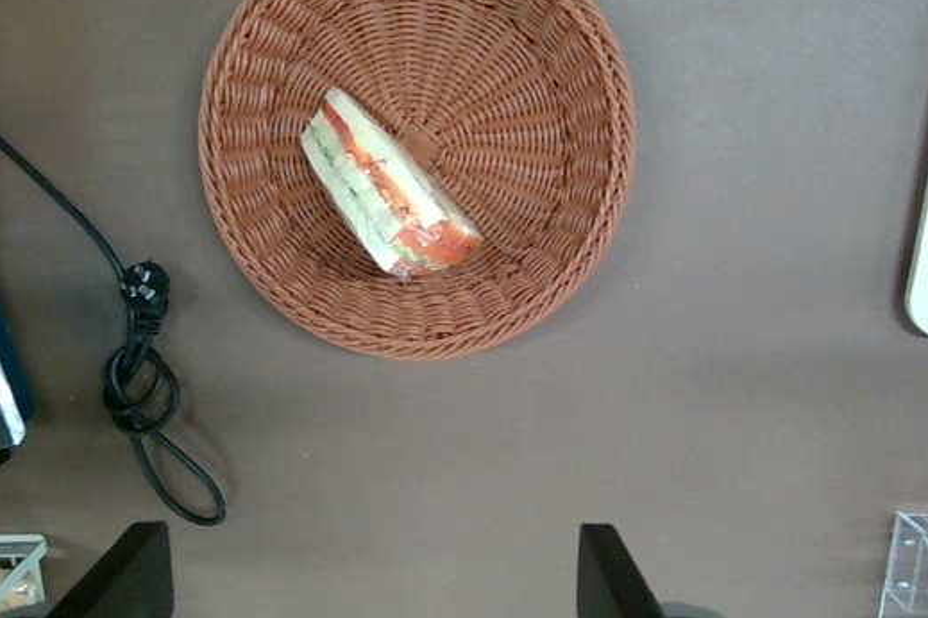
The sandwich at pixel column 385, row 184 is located 0.297 m from the end effector's fingertips.
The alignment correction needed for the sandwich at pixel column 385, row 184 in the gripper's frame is 0.015 m to the left and 0.086 m up.
